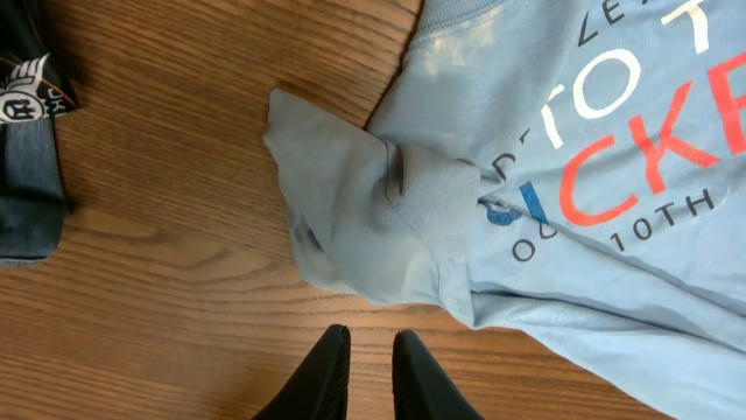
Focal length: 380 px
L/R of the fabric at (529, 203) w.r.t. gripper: Right.
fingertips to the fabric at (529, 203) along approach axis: 0.140 m.
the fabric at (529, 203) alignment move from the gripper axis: Right 0.096 m, down 0.026 m.
